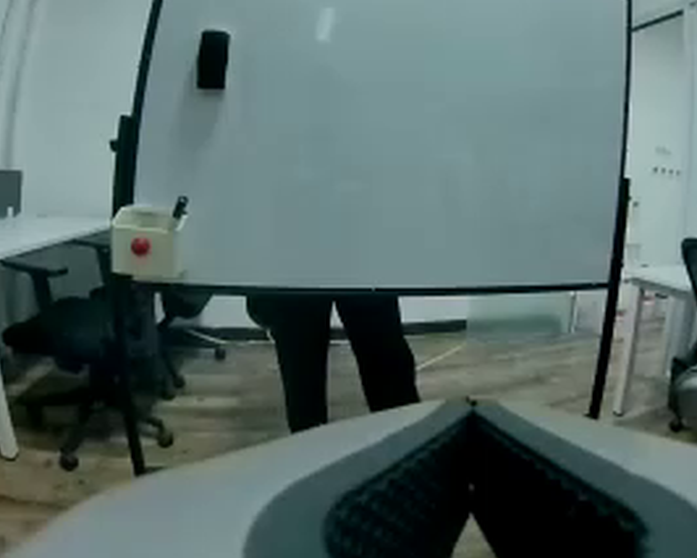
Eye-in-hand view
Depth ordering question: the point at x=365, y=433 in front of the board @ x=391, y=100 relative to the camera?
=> Yep.
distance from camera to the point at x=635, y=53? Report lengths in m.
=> That's 2.021 m.
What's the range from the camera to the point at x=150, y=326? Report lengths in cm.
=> Roughly 160.0 cm.
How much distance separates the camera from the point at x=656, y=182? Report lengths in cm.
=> I'd estimate 203.3 cm.
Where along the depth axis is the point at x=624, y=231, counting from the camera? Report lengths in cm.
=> Maybe 93.8 cm.
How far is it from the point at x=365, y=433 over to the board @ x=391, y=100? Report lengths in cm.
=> Close to 79.1 cm.
